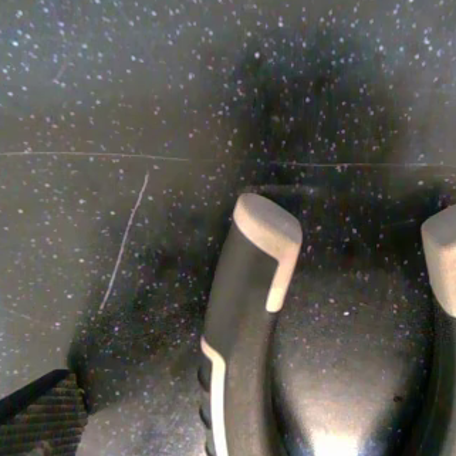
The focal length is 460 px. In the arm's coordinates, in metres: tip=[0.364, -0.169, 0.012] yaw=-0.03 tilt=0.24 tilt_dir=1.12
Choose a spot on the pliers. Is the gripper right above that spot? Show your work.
Pliers: pixel (253, 324)
Where the gripper would land: (293, 393)
Gap right in the image ~ -0.008 m
Gap up in the image ~ 0.025 m
Image right, in the arm's axes = (cos(yaw), sin(yaw)) = (cos(-0.03), sin(-0.03)) = (1.000, -0.030)
Image up, in the arm's axes = (-sin(yaw), cos(yaw)) = (0.030, 1.000)
Move = gap right * image right + gap up * image up = -0.008 * (1.000, -0.030) + 0.025 * (0.030, 1.000) = (-0.007, 0.025) m
Goal = tip + move = (0.364, -0.169) + (-0.007, 0.025) = (0.357, -0.144) m
Distance to move = sqrt((-0.007)**2 + 0.025**2) = 0.026 m
Lined up (within 0.02 m)? 0.026 >= 0.02, so no
